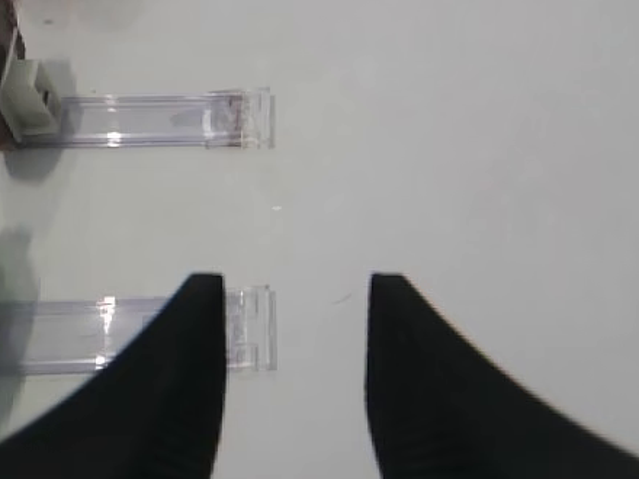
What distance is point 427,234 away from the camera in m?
0.37

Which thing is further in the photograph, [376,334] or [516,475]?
[376,334]

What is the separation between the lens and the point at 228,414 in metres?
0.32

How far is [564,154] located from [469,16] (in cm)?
11.5

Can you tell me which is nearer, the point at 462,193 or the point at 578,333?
the point at 578,333

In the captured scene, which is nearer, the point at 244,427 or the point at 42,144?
the point at 244,427

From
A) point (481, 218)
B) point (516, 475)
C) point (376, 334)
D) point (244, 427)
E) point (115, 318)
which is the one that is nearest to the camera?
point (516, 475)

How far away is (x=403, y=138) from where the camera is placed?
0.40 metres

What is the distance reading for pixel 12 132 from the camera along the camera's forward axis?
0.37 meters

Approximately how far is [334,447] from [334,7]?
273 mm

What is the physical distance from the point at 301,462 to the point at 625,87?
28.5 cm

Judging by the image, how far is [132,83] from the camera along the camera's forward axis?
0.41 meters

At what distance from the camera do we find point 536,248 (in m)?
0.36

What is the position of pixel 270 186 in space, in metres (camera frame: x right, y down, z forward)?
(-0.026, -0.028, 0.376)

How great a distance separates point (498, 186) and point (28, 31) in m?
0.30

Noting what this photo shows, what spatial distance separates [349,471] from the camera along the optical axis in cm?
30.7

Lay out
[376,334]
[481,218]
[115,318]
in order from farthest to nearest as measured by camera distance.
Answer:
[481,218] → [115,318] → [376,334]

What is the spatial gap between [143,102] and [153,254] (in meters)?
0.10

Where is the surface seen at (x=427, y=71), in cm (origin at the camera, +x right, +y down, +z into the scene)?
(6.5, -10.1, 42.1)

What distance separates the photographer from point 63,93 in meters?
0.40

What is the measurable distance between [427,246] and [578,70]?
0.16 m

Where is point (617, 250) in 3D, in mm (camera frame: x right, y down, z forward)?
(150, 5, 365)

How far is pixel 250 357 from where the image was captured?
329 mm
